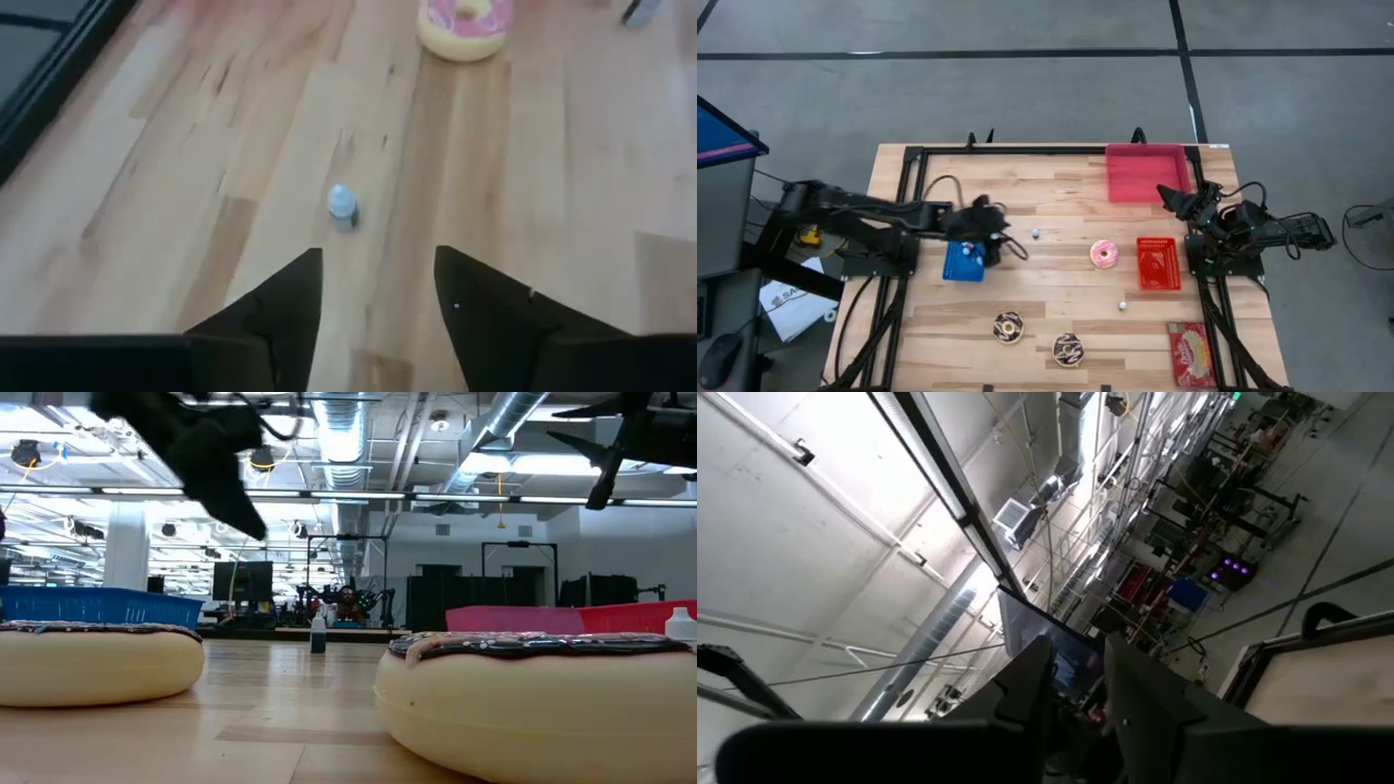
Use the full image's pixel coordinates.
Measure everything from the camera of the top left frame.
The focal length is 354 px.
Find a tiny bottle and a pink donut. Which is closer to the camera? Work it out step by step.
Tiny bottle: pixel (342, 205), depth: about 23.8 cm
Pink donut: pixel (466, 24), depth: about 30.2 cm
Compare the depths: 23.8 < 30.2
Answer: tiny bottle
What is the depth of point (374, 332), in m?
0.230
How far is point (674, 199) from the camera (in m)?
0.249
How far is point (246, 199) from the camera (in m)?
0.280
